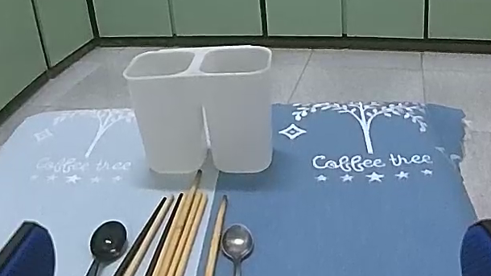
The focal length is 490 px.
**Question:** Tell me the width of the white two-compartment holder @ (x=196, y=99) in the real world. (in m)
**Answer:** 0.142m, roughly.

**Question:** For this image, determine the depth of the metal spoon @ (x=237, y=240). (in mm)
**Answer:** Depth: 430mm.

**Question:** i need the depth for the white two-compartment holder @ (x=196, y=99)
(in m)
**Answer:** Approximately 0.505m.

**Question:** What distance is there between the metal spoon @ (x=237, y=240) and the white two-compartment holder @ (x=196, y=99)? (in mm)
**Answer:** It comes to 153mm.

